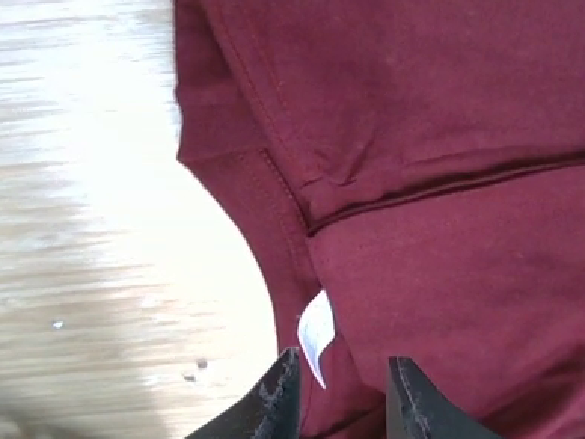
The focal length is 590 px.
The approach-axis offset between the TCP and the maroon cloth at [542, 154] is 87mm.
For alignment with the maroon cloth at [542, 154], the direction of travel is right.
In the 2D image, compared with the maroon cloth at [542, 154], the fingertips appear lower.
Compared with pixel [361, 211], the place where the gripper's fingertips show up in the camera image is lower.
